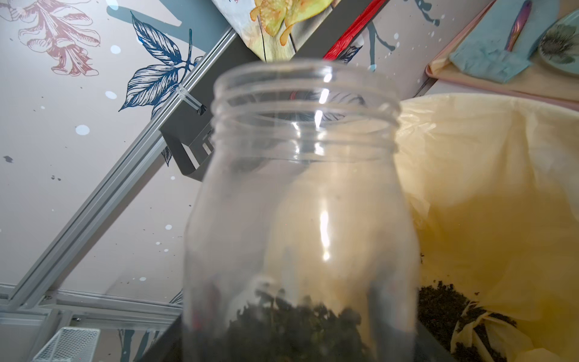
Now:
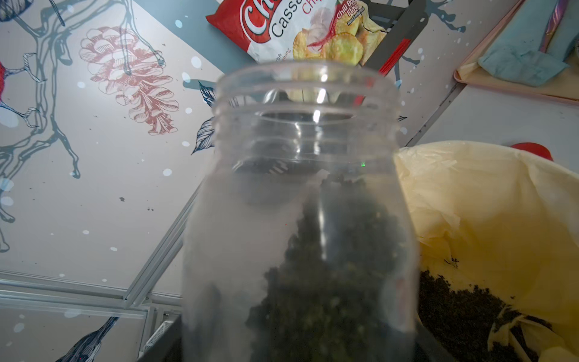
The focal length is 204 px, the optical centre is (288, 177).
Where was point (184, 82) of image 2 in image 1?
[108, 8]
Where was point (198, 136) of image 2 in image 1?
[130, 87]
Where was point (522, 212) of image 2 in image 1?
[503, 188]
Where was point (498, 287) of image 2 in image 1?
[462, 283]
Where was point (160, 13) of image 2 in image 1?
out of view
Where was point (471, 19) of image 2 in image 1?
[445, 14]
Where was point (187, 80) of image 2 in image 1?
[113, 7]
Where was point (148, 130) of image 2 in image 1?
[51, 65]
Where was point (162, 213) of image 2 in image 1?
[74, 185]
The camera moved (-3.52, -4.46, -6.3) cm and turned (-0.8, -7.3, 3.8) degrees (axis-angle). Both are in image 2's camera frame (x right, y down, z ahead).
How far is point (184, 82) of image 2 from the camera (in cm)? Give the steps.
Match in image 1: (108, 8)
Lens distortion: small, but non-square pixels can throw off triangulation
Estimated depth ~ 37.1 cm
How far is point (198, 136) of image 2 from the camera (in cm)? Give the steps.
Match in image 1: (130, 87)
Lens distortion: small, but non-square pixels can throw off triangulation
Estimated depth ~ 41.8 cm
